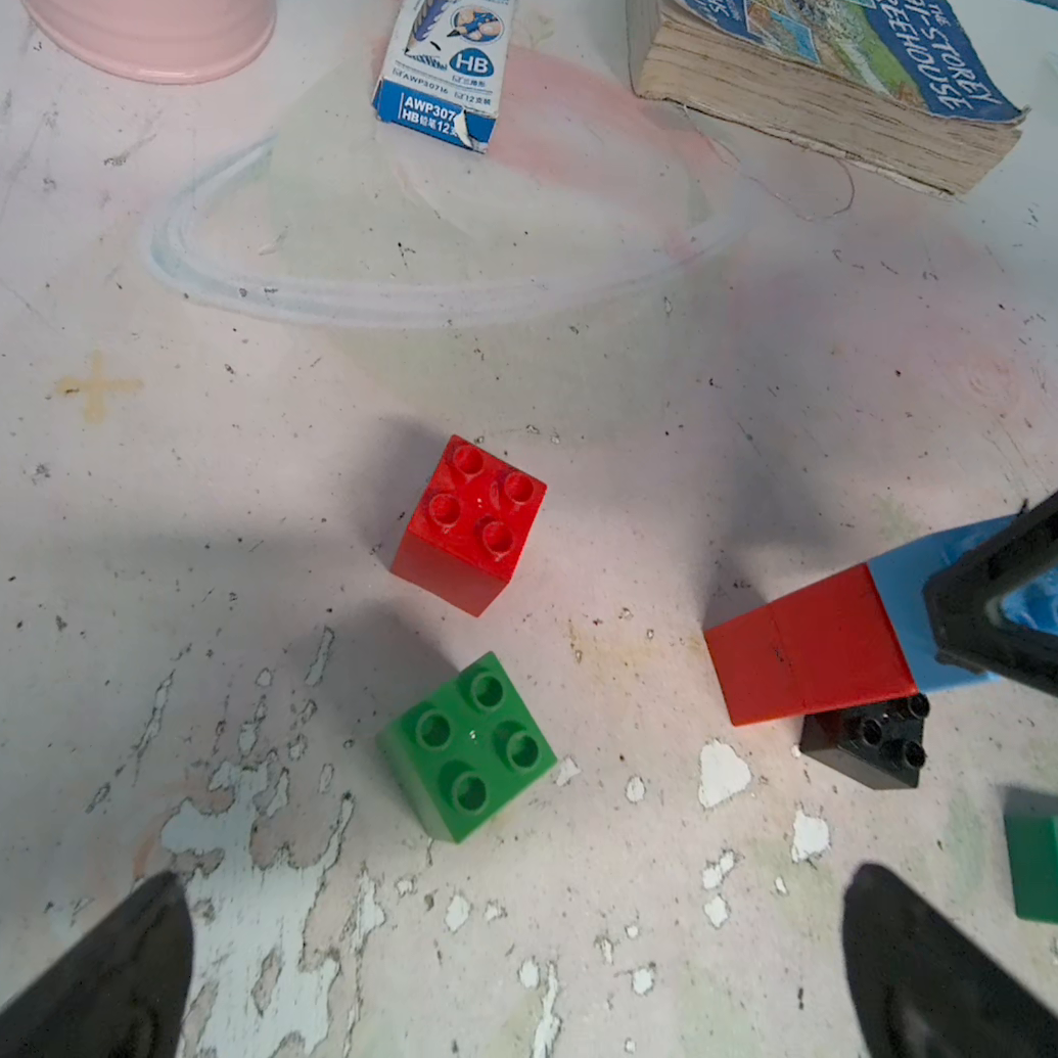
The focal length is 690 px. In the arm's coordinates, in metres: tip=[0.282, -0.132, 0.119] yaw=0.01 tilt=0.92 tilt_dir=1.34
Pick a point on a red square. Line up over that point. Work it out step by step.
Red square: pixel (467, 532)
Where the gripper would land: (395, 845)
Error right in the image ≈ 0.010 m
Error up in the image ≈ 0.075 m
Image right, in the arm's axes = (cos(yaw), sin(yaw)) = (cos(0.01), sin(0.01)) = (1.000, 0.010)
Image up, in the arm's axes = (-sin(yaw), cos(yaw)) = (-0.010, 1.000)
Move = error right × image right + error up × image up = 0.010 × (1.000, 0.010) + 0.075 × (-0.010, 1.000) = (0.009, 0.075) m
Target = tip + move = (0.282, -0.132) + (0.009, 0.075) = (0.291, -0.057) m
Distance to move = √(0.009² + 0.075²) = 0.076 m
Lined up already (within 0.02 m)? 0.076 ≥ 0.02, so no
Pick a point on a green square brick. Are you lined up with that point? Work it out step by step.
Green square brick: pixel (467, 748)
Where the gripper would land: (395, 845)
Error right in the image ≈ 0.011 m
Error up in the image ≈ 0.022 m
Image right, in the arm's axes = (cos(yaw), sin(yaw)) = (cos(0.01), sin(0.01)) = (1.000, 0.010)
Image up, in the arm's axes = (-sin(yaw), cos(yaw)) = (-0.010, 1.000)
Move = error right × image right + error up × image up = 0.011 × (1.000, 0.010) + 0.022 × (-0.010, 1.000) = (0.011, 0.022) m
Target = tip + move = (0.282, -0.132) + (0.011, 0.022) = (0.293, -0.110) m
Distance to move = √(0.011² + 0.022²) = 0.025 m
Lined up (within 0.02 m)? 0.025 ≥ 0.02, so no
